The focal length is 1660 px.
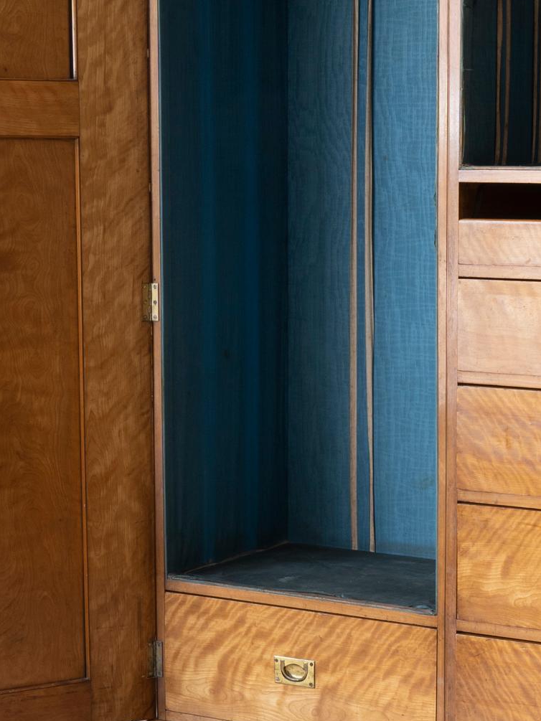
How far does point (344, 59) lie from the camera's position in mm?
3826

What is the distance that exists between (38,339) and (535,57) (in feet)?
3.83

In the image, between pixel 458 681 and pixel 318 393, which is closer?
pixel 458 681

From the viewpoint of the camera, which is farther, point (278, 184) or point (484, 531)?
point (278, 184)

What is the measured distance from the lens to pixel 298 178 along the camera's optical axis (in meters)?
3.91

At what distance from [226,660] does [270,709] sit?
0.14 meters

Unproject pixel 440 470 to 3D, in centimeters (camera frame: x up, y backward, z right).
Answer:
(-21, -318, 33)

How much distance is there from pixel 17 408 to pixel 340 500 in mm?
934

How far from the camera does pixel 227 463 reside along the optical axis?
3.76m

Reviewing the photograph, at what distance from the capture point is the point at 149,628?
3.50 m

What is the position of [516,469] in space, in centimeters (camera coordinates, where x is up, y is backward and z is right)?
(-20, -309, 46)

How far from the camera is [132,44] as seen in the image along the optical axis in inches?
132

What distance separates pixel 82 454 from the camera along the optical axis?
338 cm

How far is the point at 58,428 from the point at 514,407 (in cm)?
92

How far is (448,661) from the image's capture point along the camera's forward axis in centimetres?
318

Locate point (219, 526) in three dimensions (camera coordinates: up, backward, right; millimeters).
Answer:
(-373, -3751, -114)

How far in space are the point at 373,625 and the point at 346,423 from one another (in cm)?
75

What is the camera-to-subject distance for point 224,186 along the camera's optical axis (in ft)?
12.1

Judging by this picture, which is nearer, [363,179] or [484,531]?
[484,531]

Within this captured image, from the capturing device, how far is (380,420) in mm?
3867

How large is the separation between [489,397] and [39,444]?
2.95ft
